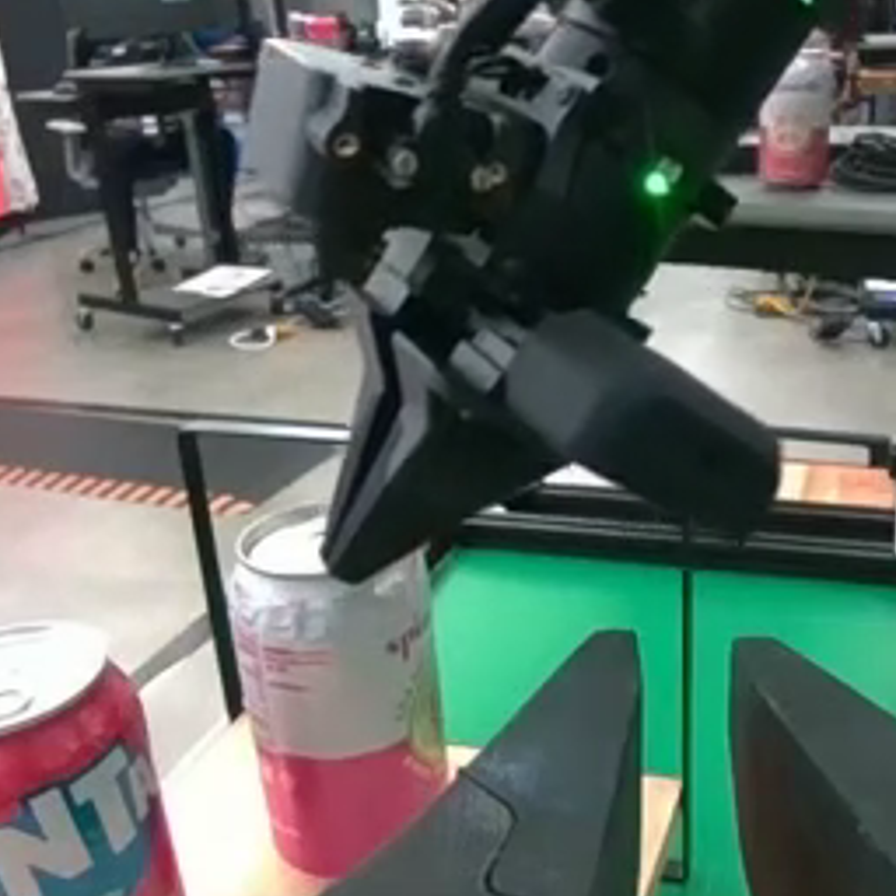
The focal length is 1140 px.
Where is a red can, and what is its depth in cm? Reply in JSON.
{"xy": [15, 754], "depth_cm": 27.8}
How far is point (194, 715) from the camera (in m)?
1.989
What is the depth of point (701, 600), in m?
0.657
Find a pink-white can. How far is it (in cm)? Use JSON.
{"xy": [334, 642], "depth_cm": 36.4}
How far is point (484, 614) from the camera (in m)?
0.649
